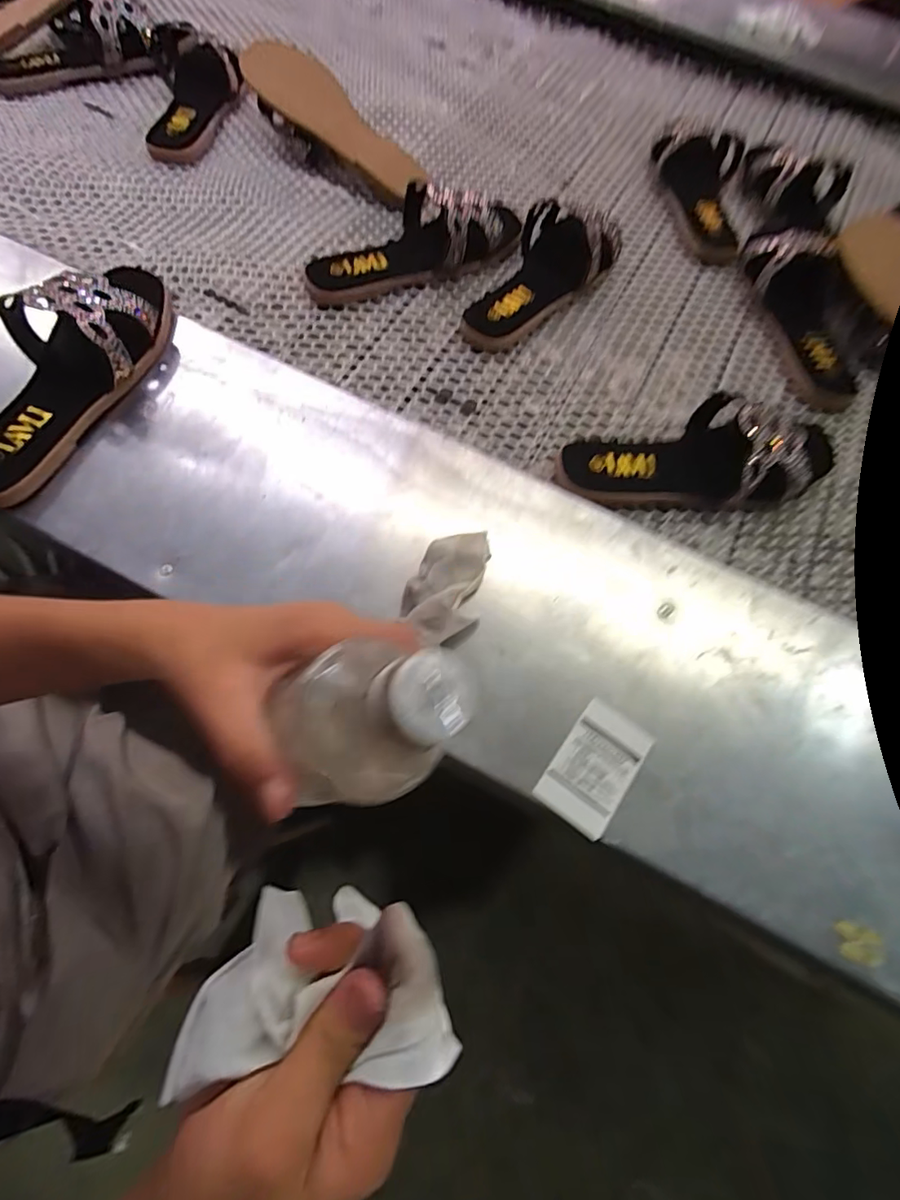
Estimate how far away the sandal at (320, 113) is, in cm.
59.8
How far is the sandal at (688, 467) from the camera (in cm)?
44.8
